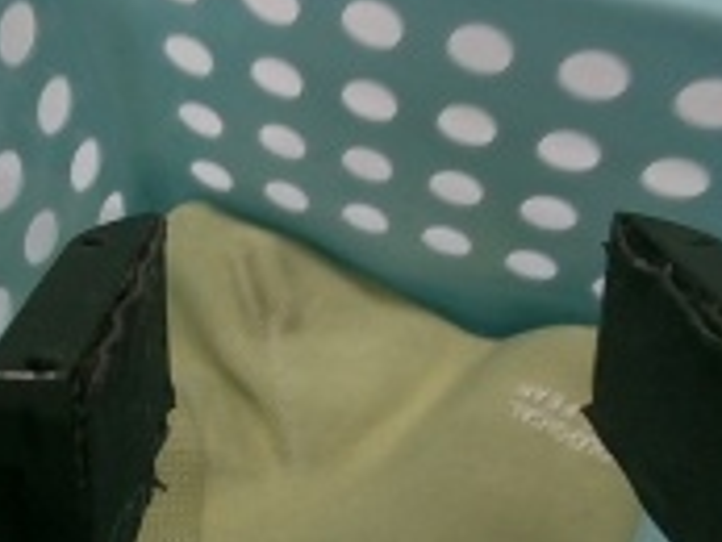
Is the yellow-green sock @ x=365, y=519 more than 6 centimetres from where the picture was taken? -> Yes.
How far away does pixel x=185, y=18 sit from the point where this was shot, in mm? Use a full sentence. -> The distance between the lens and pixel x=185, y=18 is 134 millimetres.
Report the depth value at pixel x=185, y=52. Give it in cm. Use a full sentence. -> From the viewpoint of this photo, pixel x=185, y=52 is 14.0 centimetres away.
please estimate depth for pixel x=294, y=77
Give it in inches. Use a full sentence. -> The z-distance from the camera to pixel x=294, y=77 is 5.4 inches.
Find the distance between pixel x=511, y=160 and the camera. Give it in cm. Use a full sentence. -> The estimated depth of pixel x=511, y=160 from the camera is 13.6 centimetres.
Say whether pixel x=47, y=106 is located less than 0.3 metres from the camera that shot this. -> Yes.
